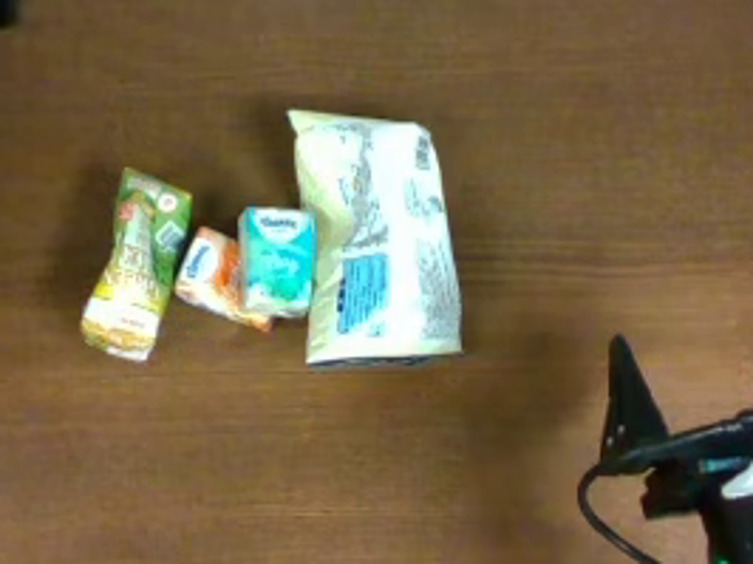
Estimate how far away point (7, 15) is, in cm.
67.6
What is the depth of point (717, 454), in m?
0.697
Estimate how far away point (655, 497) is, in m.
0.725
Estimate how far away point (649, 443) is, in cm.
69.7
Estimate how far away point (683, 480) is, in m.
0.691
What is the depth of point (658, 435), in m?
0.700
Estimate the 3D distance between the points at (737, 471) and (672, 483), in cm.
3.5
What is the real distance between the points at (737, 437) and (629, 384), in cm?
6.3
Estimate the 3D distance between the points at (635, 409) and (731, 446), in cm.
5.4
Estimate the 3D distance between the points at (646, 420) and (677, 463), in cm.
2.7
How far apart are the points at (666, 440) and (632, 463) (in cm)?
2.6
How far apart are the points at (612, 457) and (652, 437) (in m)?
0.037
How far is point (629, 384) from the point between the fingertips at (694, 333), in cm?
7.1
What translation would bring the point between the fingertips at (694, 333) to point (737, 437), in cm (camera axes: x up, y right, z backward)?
-5.1, 0.1, 6.8
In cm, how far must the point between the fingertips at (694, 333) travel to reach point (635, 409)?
8.6
